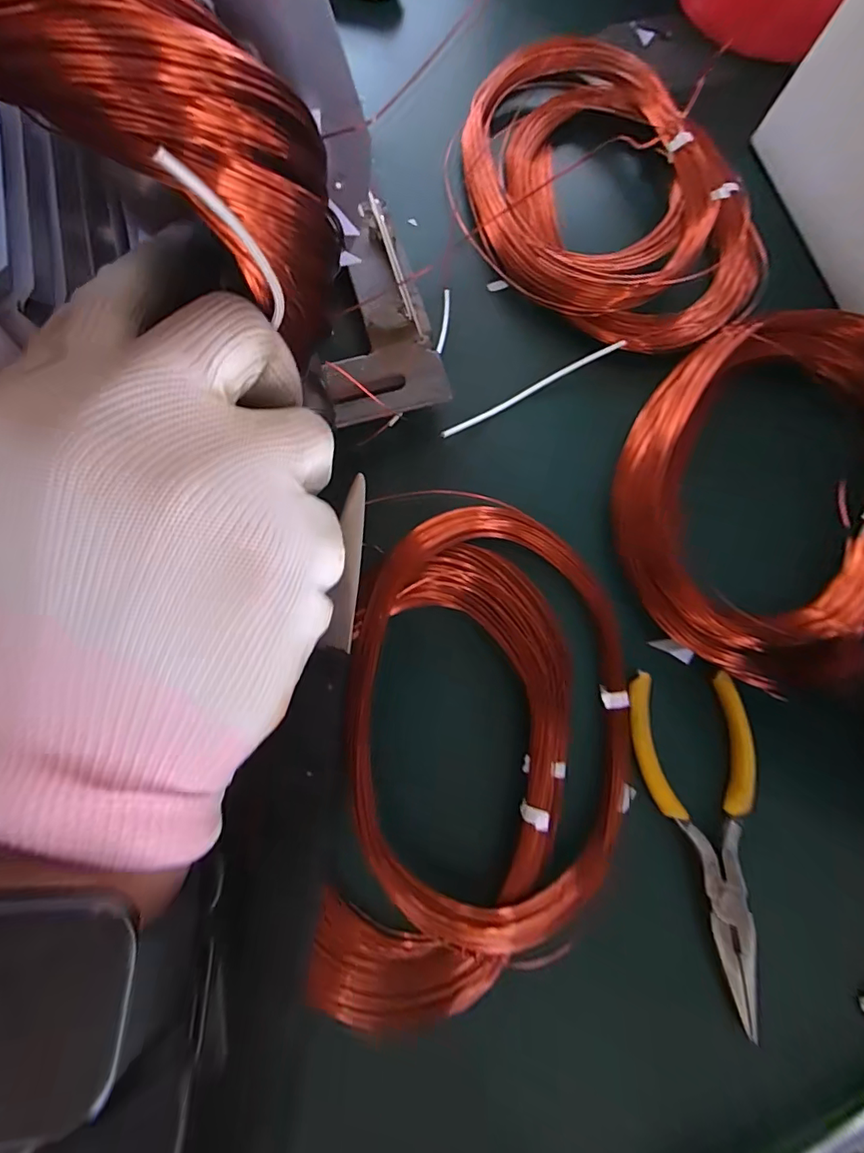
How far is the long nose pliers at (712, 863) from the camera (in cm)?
19.3
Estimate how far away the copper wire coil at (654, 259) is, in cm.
25.8
